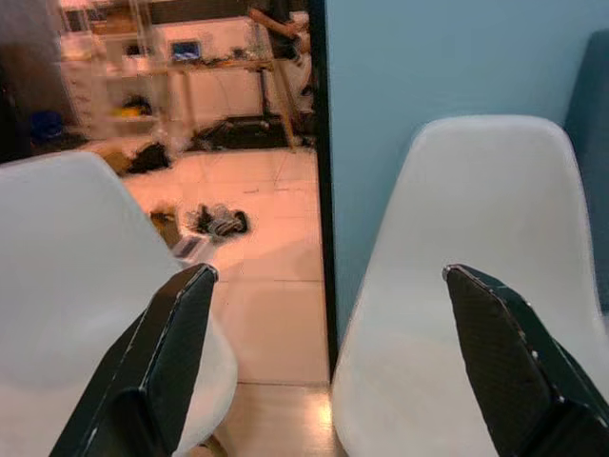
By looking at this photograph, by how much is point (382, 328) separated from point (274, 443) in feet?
1.681

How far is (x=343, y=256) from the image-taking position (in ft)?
2.830

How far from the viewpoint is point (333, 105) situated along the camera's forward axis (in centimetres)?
70.8

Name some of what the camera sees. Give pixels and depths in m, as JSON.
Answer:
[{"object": "chair", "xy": [466, 287], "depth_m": 0.100}]

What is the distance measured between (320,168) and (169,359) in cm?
71.8

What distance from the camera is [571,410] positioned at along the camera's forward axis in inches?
2.56

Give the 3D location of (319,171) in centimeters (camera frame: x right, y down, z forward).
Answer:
(2.4, -11.1, 78.4)

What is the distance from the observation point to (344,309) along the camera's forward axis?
92.9 cm

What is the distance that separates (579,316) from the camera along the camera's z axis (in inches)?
25.08

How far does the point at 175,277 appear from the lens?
0.104 metres

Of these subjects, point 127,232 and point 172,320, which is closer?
point 172,320

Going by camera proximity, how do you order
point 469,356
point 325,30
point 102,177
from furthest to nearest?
point 102,177 → point 325,30 → point 469,356

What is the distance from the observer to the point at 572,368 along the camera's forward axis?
0.228ft

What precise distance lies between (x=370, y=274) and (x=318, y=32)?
0.457 meters

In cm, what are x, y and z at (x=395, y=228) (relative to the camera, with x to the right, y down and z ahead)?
(16.6, 0.4, 73.4)

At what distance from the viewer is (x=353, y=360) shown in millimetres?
668

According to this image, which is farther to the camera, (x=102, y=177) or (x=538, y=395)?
(x=102, y=177)
